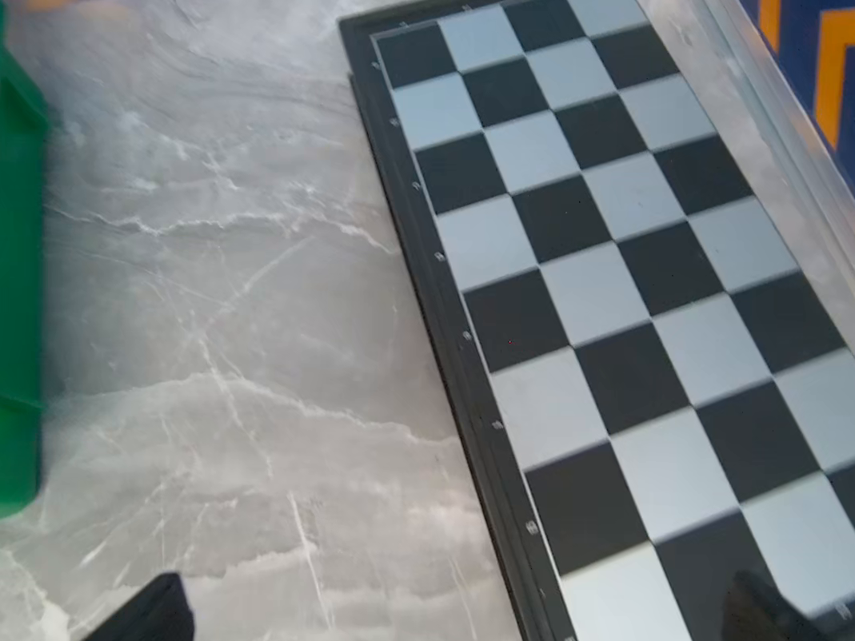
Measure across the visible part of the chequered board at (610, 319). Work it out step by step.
Real span ≈ 14.8 cm
Edge pixels: (474, 382), (782, 240)
Span in pixels = √((782 − 474)² + (382 − 240)²) = 339 px
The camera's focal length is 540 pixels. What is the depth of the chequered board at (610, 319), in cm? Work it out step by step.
Distance from the camera = focal length × real span ÷ span in pixels = 540 × 14.8 ÷ 339 = 23.6 cm
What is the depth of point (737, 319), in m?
0.222
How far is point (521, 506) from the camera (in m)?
0.196
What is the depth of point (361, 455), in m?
0.238
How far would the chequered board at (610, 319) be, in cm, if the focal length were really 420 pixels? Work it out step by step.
Distance from the camera = focal length × real span ÷ span in pixels = 420 × 14.8 ÷ 339 = 18.3 cm
